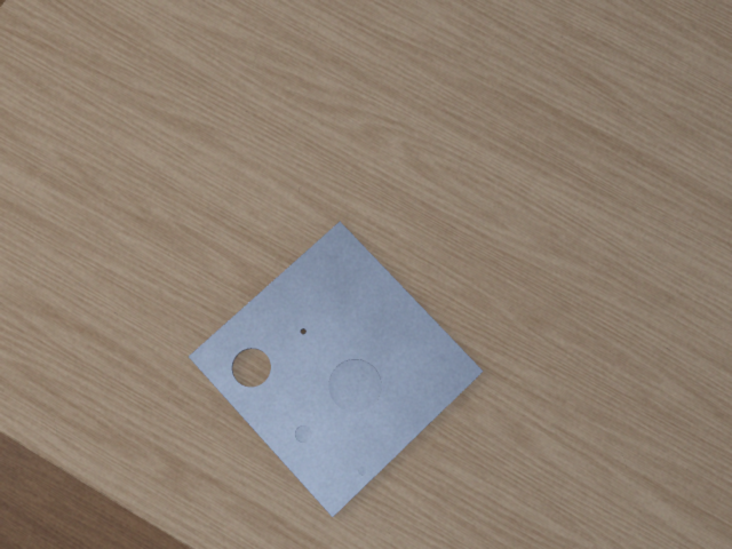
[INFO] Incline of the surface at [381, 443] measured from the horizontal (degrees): 0°
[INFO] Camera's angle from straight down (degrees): 11°
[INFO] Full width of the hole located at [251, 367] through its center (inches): 1.6 inches
